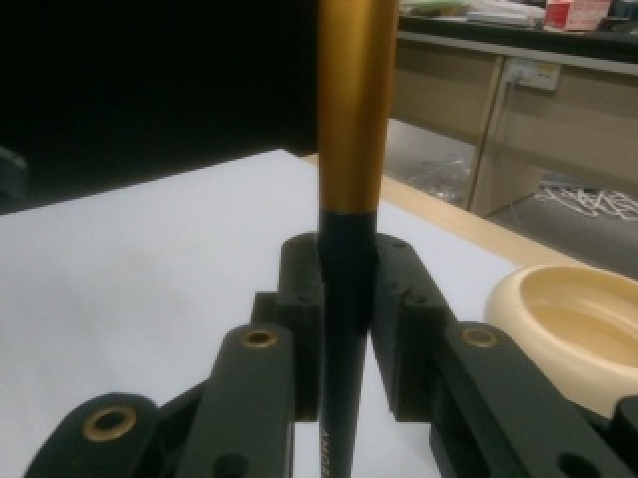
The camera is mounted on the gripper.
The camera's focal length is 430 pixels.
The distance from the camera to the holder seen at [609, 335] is 10.2 inches.
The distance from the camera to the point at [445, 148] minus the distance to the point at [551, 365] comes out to 83.8 inches.
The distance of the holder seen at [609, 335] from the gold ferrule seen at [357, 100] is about 10.2 inches.
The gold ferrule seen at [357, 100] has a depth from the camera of 2.9 inches.
